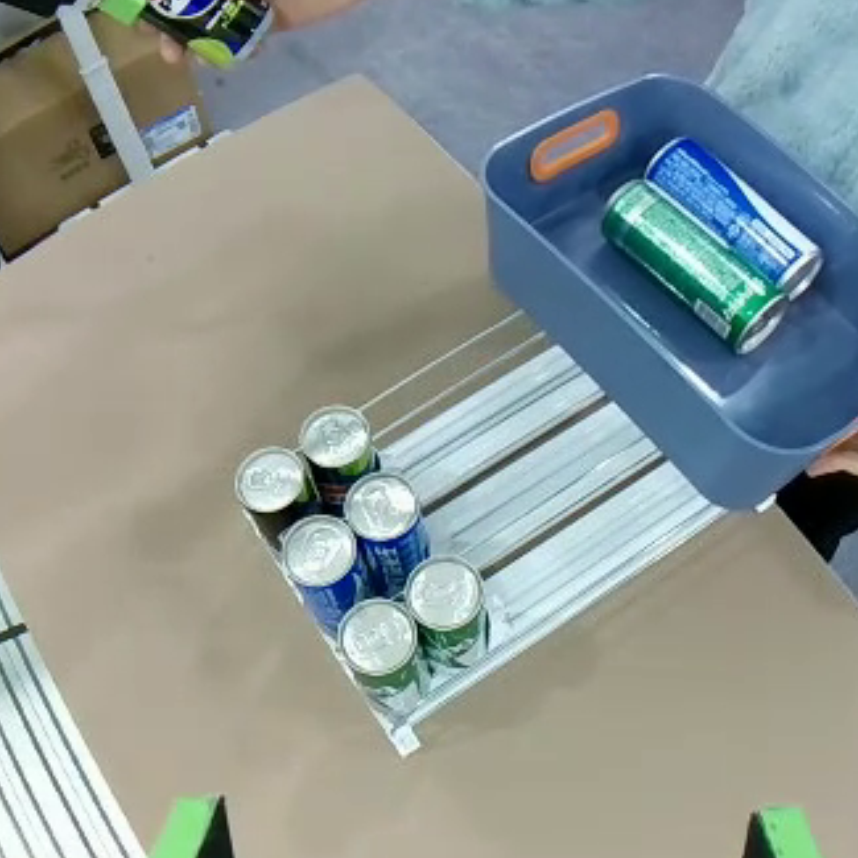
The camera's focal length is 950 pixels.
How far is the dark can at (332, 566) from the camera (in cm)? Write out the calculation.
Physical span ≈ 4.6 cm
Edge pixels: (298, 587), (357, 552)
Span in pixels = sqrt((357 - 298)^2 + (587 - 552)^2) = 69 px
Distance from the camera = focal length * physical span / span in pixels = 950 * 4.6 / 69 = 63.3 cm
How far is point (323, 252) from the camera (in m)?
0.902
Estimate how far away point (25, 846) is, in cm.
83.6
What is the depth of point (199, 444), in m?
0.831
